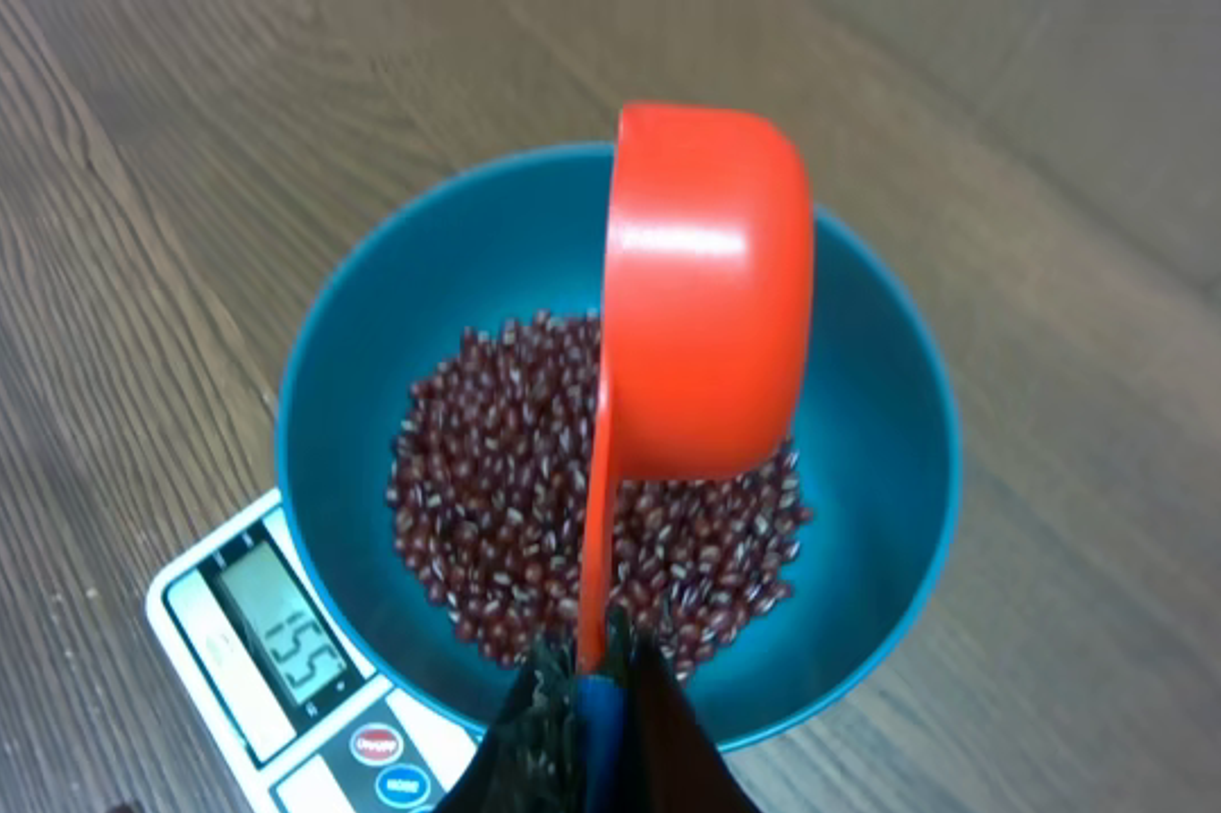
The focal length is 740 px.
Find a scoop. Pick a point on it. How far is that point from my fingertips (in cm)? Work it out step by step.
Where the fingertips would meet: at (615, 674), depth: about 9.5 cm
Scoop: at (710, 218), depth: about 9.9 cm
Ahead = object depth - fingertip depth = 9.9 - 9.5 = 0.4 cm
Right of the fingertips: about 1.3 cm
Down from the fingertips: about -6.0 cm
Total distance = sqrt(ahead^2 + right^2 + down^2) = sqrt(0.4^2 + 1.3^2 + (-6.0)^2) = 6.2 cm
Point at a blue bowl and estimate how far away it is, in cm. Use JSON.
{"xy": [483, 257], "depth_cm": 23.2}
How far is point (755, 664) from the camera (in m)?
0.201
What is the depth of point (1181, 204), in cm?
33.7
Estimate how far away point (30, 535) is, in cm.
25.6
